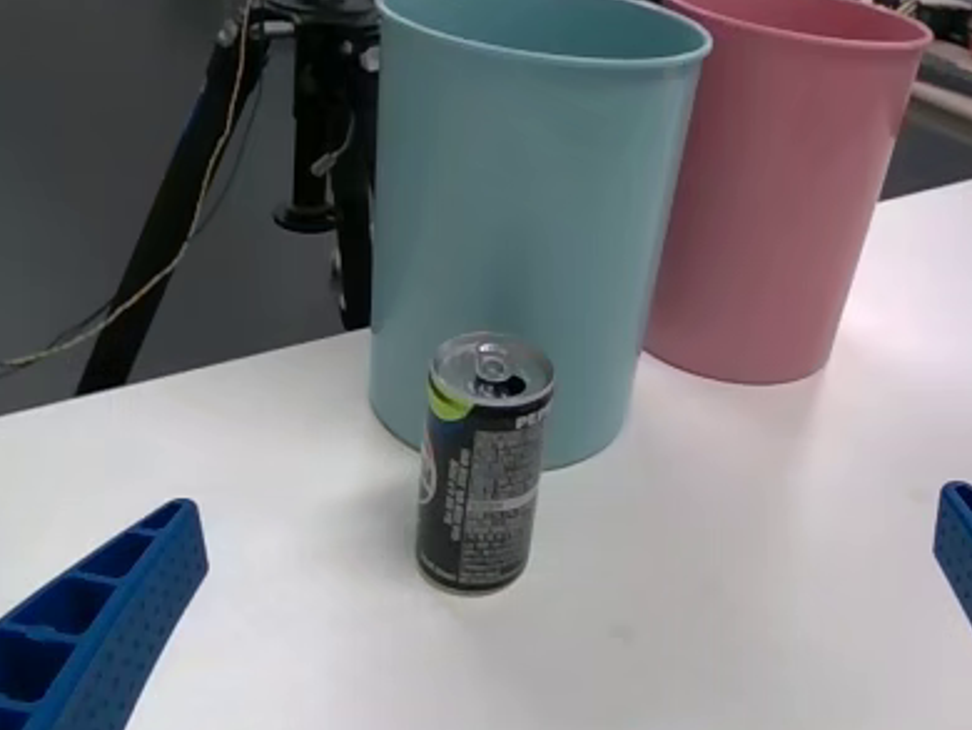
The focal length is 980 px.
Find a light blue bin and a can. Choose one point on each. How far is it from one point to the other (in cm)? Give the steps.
Light blue bin: pixel (539, 165), depth ≈ 42.7 cm
Can: pixel (484, 429), depth ≈ 39.0 cm
Gap in the image plane ≈ 11.0 cm
Depth gap = 42.7 - 39.0 = 3.7 cm
Total distance = √(gap in the image plane² + depth gap²) = √(11.0² + 3.7²) = 11.6 cm
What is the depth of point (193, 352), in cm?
214.2
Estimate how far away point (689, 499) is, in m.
0.507
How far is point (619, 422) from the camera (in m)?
0.543
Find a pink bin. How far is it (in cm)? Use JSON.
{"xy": [793, 135], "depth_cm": 54.0}
